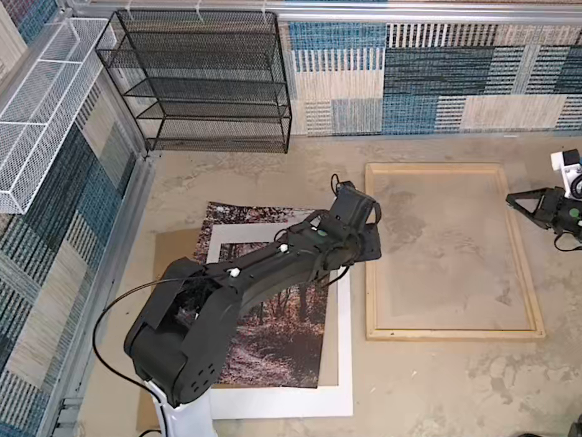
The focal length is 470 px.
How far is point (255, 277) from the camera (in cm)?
54.9
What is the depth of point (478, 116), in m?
1.240
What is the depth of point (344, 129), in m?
1.260
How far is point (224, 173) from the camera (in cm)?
117.5
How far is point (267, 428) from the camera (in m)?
0.799
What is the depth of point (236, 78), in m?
1.126
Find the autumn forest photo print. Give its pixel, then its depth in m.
(287, 351), 0.884 m
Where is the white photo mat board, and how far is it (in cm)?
(332, 396), 83.4 cm
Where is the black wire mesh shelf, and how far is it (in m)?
(195, 81), 1.127 m
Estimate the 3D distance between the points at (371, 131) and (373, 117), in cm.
5.3
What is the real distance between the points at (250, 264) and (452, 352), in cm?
49.7
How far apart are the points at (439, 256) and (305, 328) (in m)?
0.323
